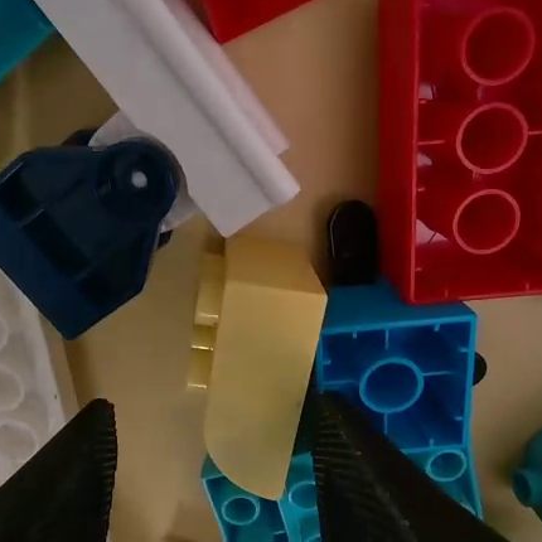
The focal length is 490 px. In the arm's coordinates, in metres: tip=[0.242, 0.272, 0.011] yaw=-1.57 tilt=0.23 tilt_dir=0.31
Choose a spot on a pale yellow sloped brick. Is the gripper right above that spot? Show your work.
Pale yellow sloped brick: pixel (269, 345)
Where the gripper would land: (214, 394)
Error right in the image ≈ 0.012 m
Error up in the image ≈ 0.012 m
Image right, in the arm's axes = (cos(yaw), sin(yaw)) = (cos(-1.57), sin(-1.57)) = (0.001, -1.000)
Image up, in the arm's axes = (-sin(yaw), cos(yaw)) = (1.000, 0.001)
Move = error right × image right + error up × image up = 0.012 × (0.001, -1.000) + 0.012 × (1.000, 0.001) = (0.012, -0.012) m
Target = tip + move = (0.242, 0.272) + (0.012, -0.012) = (0.254, 0.260) m
Length of the move = √(0.012² + (-0.012)²) = 0.017 m
Lined up (within 0.02 m)? 0.017 < 0.02, so yes
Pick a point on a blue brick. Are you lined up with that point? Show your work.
Blue brick: pixel (393, 380)
Where the gripper would land: (214, 394)
Error right in the image ≈ 0.041 m
Error up in the image ≈ -0.001 m
Image right, in the arm's axes = (cos(yaw), sin(yaw)) = (cos(-1.57), sin(-1.57)) = (0.001, -1.000)
Image up, in the arm's axes = (-sin(yaw), cos(yaw)) = (1.000, 0.001)
Move = error right × image right + error up × image up = 0.041 × (0.001, -1.000) + (-0.001) × (1.000, 0.001) = (-0.001, -0.041) m
Target = tip + move = (0.242, 0.272) + (-0.001, -0.041) = (0.241, 0.231) m
Length of the move = √((-0.001)² + (-0.041)²) = 0.041 m
Lined up (within 0.02 m)? 0.041 ≥ 0.02, so no
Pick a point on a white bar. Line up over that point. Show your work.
White bar: pixel (160, 77)
Where the gripper would land: (214, 394)
Error right in the image ≈ -0.007 m
Error up in the image ≈ 0.063 m
Image right, in the arm's axes = (cos(yaw), sin(yaw)) = (cos(-1.57), sin(-1.57)) = (0.001, -1.000)
Image up, in the arm's axes = (-sin(yaw), cos(yaw)) = (1.000, 0.001)
Move = error right × image right + error up × image up = -0.007 × (0.001, -1.000) + 0.063 × (1.000, 0.001) = (0.063, 0.007) m
Target = tip + move = (0.242, 0.272) + (0.063, 0.007) = (0.305, 0.279) m
Length of the move = √(0.063² + 0.007²) = 0.063 m
Lined up before the move (within 0.02 m)? 0.063 ≥ 0.02, so no
